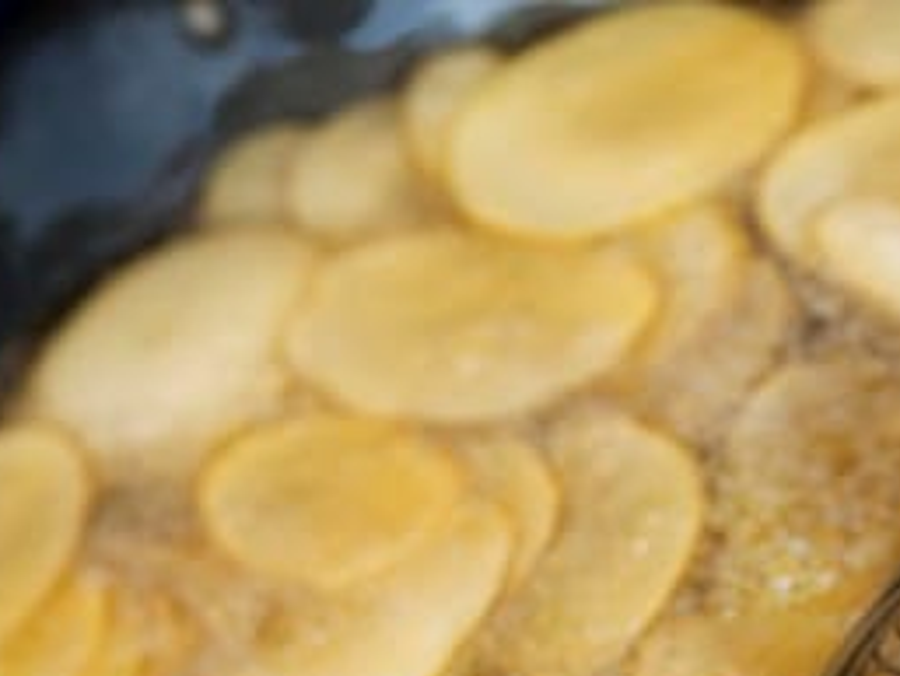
How far is the pale potato slice at pixel 467,323 from where the picture was taken? Reply in plain English.
Answer: From the lens, the pale potato slice at pixel 467,323 is about 486 millimetres away.
How far is the surface at 786,418 from where the picture was taken? Reply in plain English.
Answer: From the lens, the surface at 786,418 is about 462 millimetres away.
How far is the surface at 674,50 from where the picture was taken? Reply in plain English.
Answer: From the lens, the surface at 674,50 is about 516 millimetres away.
How far is the surface at 891,471 from where the picture was taken? Reply in plain English.
Answer: From the lens, the surface at 891,471 is about 453 millimetres away.
How far is the surface at 747,215 from where the picture was taken? Reply in plain English.
Answer: From the lens, the surface at 747,215 is about 494 millimetres away.
how far is it the surface at 674,50 to the pale potato slice at pixel 467,323
Reply in plain English.
Answer: From the surface at 674,50 to the pale potato slice at pixel 467,323 it is 70 millimetres.
